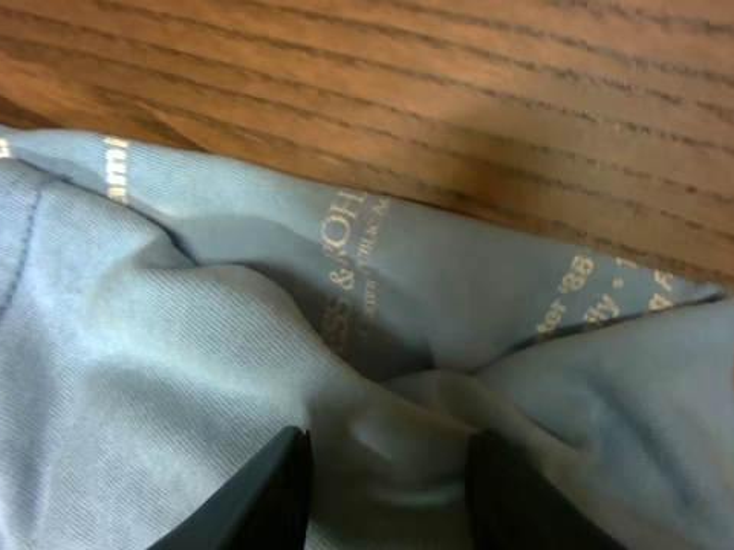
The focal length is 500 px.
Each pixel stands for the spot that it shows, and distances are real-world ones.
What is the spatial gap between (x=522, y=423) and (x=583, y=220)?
4.7cm

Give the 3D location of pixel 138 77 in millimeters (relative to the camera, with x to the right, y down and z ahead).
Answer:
(-59, -51, 130)

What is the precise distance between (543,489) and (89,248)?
109 millimetres

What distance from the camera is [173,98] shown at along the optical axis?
128mm

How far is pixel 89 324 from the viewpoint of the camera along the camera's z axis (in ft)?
0.388

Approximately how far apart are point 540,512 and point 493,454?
0.019 m

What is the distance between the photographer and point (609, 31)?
0.337 feet

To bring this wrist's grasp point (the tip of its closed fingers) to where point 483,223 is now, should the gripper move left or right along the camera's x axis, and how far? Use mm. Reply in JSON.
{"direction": "right", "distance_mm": 23}

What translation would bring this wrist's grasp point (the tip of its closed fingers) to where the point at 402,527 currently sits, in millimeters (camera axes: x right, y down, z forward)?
(3, 15, 2)

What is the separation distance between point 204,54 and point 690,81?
0.112 metres

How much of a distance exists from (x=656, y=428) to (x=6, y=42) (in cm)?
18.5

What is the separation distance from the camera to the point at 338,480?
0.099 meters

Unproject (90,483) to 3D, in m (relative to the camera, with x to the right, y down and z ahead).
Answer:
(-0.061, 0.047, 0.113)

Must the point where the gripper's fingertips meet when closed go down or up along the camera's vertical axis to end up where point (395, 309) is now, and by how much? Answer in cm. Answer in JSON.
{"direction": "up", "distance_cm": 2.7}

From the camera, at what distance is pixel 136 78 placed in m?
0.130

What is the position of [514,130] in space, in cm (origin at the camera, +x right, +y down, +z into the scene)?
(3.3, -3.3, 11.0)

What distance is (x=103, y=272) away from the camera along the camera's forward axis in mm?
118

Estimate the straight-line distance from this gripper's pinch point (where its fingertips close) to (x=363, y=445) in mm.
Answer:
5

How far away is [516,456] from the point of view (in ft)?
0.257

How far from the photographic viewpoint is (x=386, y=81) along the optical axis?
115 mm

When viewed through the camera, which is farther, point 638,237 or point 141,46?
point 141,46

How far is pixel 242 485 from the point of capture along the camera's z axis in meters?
0.069

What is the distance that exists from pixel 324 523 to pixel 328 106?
92mm

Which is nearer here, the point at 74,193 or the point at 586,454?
the point at 586,454
